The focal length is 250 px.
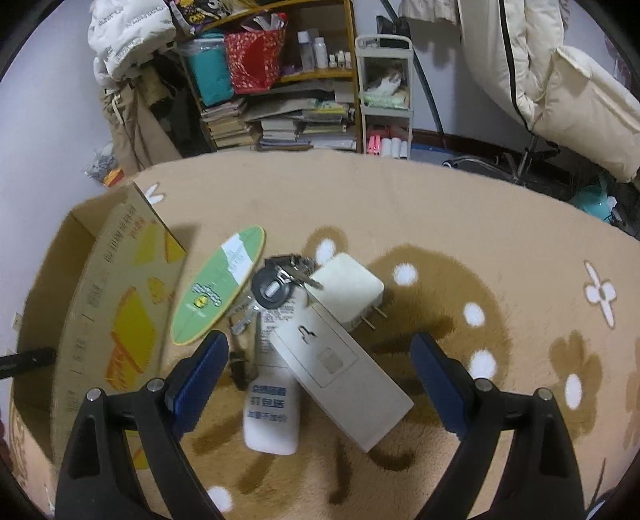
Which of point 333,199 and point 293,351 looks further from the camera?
point 333,199

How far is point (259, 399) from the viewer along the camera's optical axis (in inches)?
6.19

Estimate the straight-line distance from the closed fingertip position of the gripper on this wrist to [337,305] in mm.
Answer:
57

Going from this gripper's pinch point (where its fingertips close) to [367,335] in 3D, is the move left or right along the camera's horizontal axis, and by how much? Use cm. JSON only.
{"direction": "right", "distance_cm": 3.7}

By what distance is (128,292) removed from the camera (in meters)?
0.161

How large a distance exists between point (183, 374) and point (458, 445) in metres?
0.187

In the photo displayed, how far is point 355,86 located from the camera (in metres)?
0.718

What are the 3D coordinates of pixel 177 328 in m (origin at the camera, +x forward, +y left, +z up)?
(0.203, 0.134, -0.059)

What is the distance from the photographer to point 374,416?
0.141 metres

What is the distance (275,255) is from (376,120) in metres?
0.997

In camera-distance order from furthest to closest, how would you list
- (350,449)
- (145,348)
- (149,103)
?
(149,103), (145,348), (350,449)

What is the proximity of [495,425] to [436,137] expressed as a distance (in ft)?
4.342

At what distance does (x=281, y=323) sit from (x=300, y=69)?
3.244 ft

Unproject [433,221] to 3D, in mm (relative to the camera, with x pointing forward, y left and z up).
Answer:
(244, -124, 49)

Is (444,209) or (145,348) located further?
(444,209)

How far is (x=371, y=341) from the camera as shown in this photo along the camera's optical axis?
18.4 cm

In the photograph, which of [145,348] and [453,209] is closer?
[145,348]

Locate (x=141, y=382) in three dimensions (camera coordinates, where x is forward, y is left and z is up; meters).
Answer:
(0.158, 0.157, -0.103)

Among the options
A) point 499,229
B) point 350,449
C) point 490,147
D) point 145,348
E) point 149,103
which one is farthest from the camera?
point 490,147

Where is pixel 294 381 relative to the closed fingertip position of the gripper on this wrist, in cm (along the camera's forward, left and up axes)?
(3.7, 1.9, -4.8)

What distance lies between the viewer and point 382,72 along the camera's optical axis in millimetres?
737

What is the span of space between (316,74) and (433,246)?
0.861 metres

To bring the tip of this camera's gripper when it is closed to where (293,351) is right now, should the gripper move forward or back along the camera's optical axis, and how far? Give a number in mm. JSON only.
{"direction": "forward", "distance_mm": 36}

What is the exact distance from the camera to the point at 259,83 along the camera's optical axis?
2.257 ft

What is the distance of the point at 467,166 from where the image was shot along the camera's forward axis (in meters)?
0.904

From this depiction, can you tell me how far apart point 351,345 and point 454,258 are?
0.133 metres

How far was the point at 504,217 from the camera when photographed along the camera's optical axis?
0.781 feet
